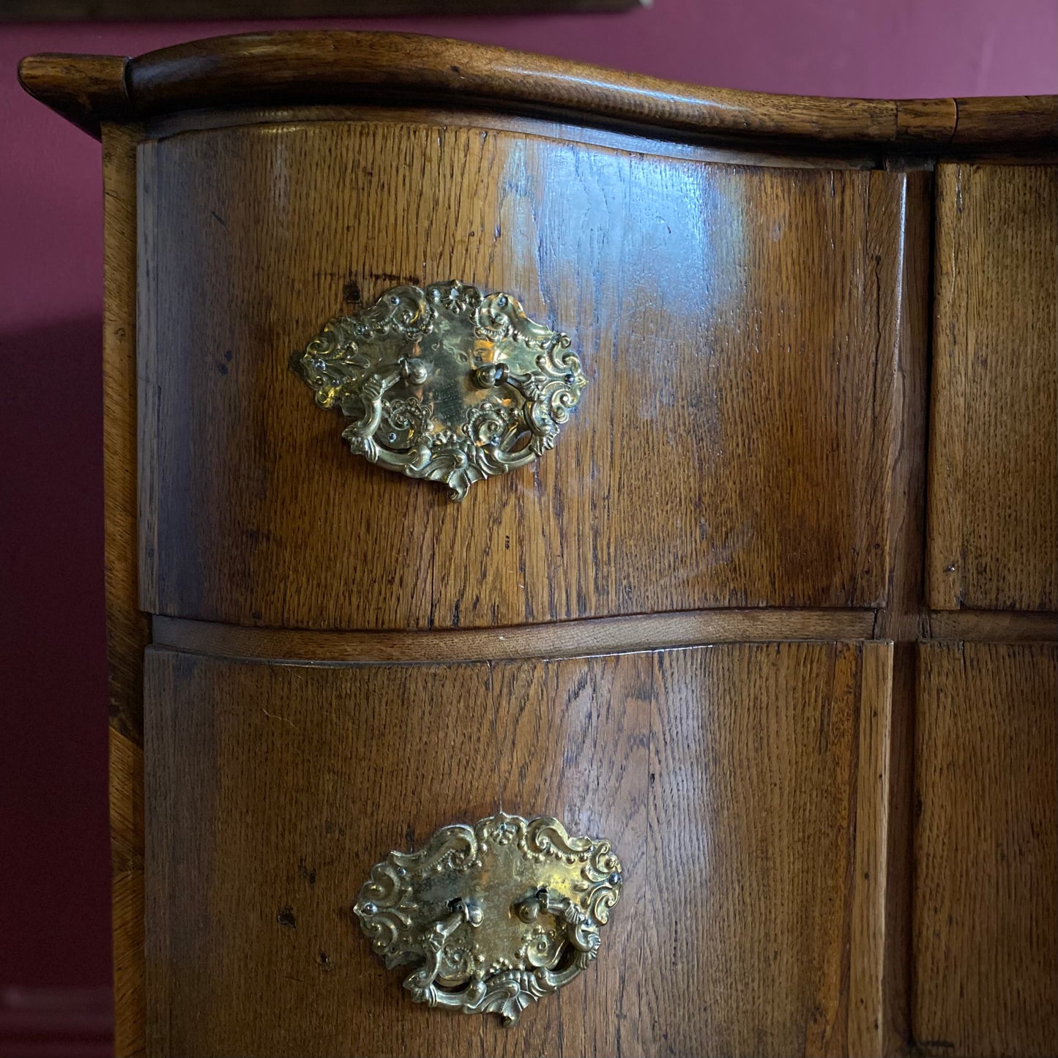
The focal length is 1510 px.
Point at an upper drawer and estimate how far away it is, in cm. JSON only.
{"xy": [589, 257], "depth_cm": 68.2}
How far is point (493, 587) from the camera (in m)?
0.672
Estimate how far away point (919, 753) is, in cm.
74.6
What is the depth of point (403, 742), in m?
0.671
